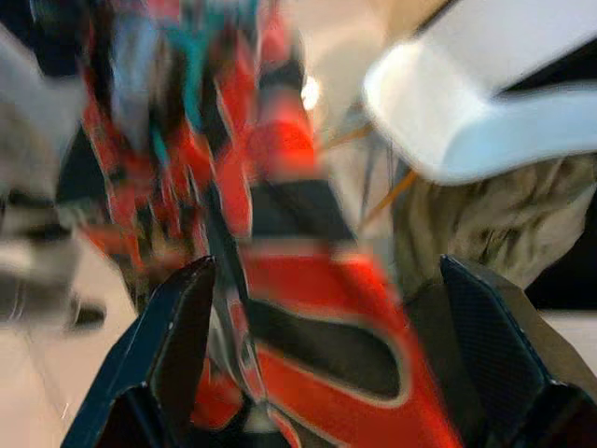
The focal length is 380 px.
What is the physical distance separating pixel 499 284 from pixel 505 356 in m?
0.019

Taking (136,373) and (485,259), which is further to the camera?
(485,259)

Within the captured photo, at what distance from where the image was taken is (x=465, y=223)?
3.470 feet

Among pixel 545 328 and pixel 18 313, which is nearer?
pixel 545 328

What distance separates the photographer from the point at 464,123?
1045mm

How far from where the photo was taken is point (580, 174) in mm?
1014

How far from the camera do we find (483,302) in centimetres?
8.9

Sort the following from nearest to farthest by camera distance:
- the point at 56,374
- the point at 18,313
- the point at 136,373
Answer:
the point at 136,373 → the point at 18,313 → the point at 56,374

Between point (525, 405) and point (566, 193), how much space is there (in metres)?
1.164

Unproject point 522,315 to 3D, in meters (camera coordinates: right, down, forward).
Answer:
(0.049, 0.021, 0.080)

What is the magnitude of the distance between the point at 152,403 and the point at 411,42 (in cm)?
113.1

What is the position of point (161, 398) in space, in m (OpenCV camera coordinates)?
(-0.024, 0.033, 0.069)

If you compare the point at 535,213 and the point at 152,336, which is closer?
the point at 152,336

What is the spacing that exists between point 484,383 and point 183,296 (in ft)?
0.240

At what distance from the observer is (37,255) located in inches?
35.80

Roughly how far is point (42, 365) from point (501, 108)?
1.324m

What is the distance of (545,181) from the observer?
1.017m

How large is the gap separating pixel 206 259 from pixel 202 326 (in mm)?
23

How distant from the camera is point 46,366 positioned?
0.881 metres

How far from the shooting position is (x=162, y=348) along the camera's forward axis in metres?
0.073

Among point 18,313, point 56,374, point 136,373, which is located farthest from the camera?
point 56,374

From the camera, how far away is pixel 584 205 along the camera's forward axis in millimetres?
1011

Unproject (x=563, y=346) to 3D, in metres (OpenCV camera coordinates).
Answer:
(0.053, 0.026, 0.073)
